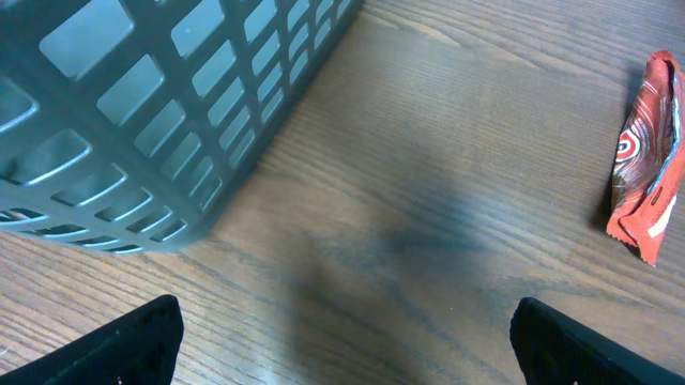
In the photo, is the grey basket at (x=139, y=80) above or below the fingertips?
Above.
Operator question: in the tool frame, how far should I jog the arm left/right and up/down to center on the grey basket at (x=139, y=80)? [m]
Left by 0.08m and up by 0.05m.
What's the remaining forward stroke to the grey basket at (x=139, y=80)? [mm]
About 65mm.
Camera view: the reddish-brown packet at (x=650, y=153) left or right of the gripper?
Right.
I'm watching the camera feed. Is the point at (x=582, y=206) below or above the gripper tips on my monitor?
Above.
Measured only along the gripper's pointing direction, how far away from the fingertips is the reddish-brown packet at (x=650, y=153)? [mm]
About 159mm.
